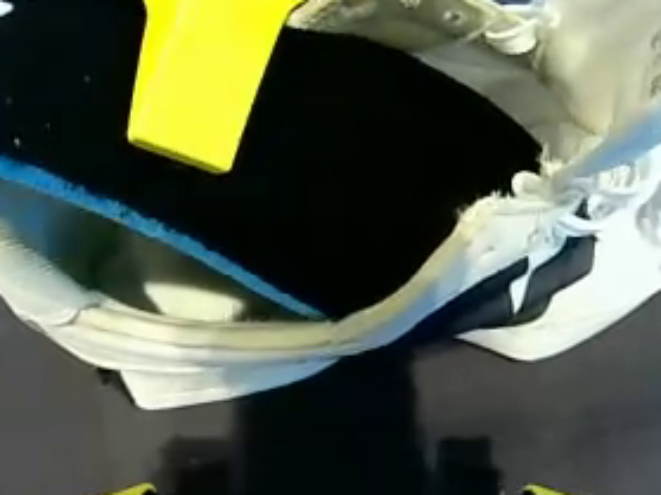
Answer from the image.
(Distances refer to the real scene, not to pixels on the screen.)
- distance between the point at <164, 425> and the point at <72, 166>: 140 millimetres.
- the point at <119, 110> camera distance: 78 millimetres.
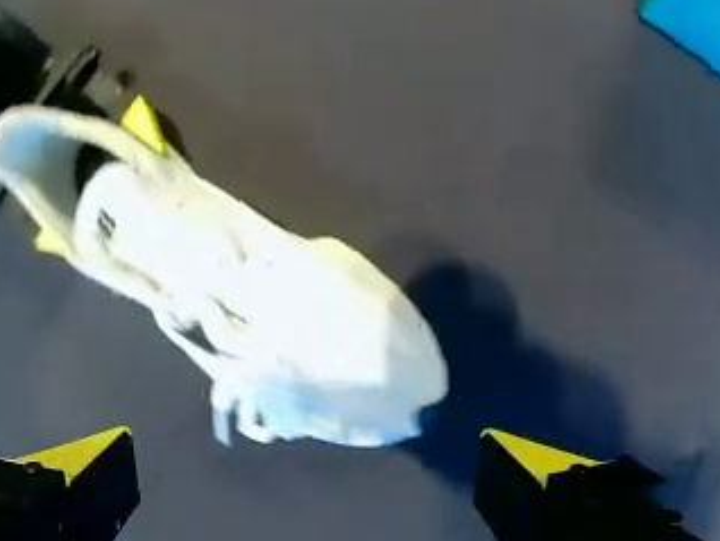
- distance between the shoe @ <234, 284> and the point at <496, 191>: 174 millimetres.
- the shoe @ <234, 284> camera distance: 212 millimetres.
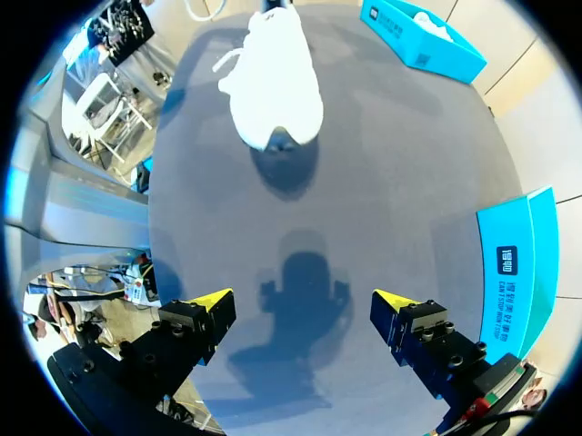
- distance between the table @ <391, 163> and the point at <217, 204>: 293 millimetres.
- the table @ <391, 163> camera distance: 288 millimetres.
